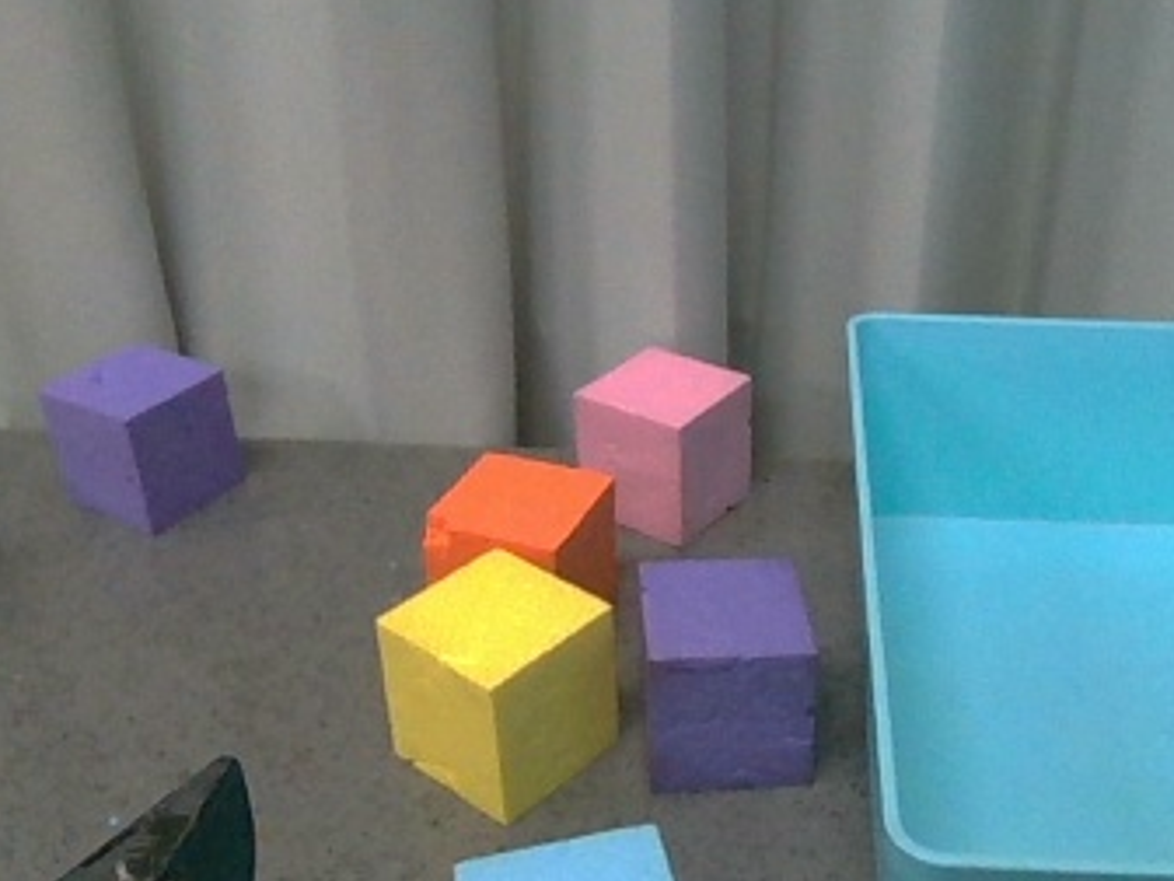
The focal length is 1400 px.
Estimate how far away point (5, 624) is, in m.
0.59
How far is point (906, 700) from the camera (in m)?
0.54
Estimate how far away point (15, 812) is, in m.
0.49
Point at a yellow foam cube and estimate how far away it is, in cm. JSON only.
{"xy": [497, 662], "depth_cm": 45.9}
